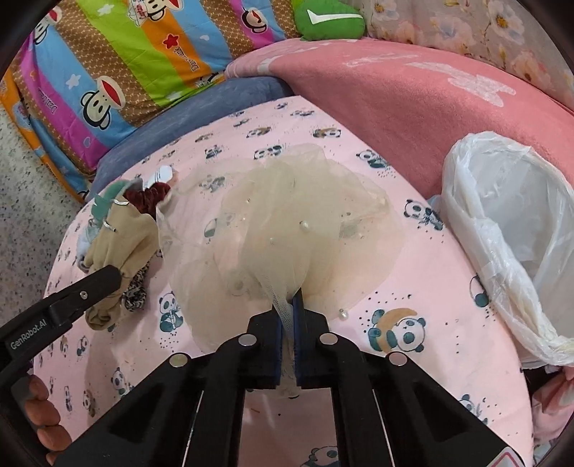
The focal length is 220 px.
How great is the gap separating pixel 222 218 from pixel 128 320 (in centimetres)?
13.4

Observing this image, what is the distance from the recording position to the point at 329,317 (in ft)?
0.409

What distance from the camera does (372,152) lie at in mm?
208

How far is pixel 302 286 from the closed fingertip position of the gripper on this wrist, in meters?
0.013

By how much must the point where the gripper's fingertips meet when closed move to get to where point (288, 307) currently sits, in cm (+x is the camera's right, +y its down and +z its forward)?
(-0.1, -0.3, -2.0)

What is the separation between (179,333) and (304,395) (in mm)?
98

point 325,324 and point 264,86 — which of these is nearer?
point 325,324

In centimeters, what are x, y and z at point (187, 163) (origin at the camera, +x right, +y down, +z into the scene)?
(-14.8, -11.4, 28.8)

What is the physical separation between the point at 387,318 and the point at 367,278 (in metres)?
0.029

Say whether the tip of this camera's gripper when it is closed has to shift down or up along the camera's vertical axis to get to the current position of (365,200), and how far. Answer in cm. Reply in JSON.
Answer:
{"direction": "up", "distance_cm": 6.9}

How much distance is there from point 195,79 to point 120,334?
98.8 centimetres

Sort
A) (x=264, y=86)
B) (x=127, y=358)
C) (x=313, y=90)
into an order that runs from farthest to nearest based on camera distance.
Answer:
1. (x=264, y=86)
2. (x=313, y=90)
3. (x=127, y=358)

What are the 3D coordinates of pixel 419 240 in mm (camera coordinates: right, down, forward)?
(92, -1, 137)

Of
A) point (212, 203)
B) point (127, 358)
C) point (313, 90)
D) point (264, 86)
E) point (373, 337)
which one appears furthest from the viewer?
point (264, 86)

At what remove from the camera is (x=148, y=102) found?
2.087 ft

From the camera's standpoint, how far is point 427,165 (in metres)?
0.317

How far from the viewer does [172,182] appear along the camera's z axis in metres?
0.255

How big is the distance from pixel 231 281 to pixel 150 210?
0.446ft

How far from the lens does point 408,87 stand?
25.5 centimetres

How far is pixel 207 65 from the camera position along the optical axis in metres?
0.682

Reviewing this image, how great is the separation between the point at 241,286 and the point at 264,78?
27.99 inches

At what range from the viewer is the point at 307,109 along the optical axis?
311 mm

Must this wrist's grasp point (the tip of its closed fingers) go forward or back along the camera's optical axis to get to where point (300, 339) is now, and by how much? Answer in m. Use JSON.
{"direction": "back", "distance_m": 0.048}

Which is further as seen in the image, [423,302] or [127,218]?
[127,218]

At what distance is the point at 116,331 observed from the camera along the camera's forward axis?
152mm

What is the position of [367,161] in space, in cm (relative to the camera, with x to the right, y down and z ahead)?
(7.8, -7.9, 19.9)
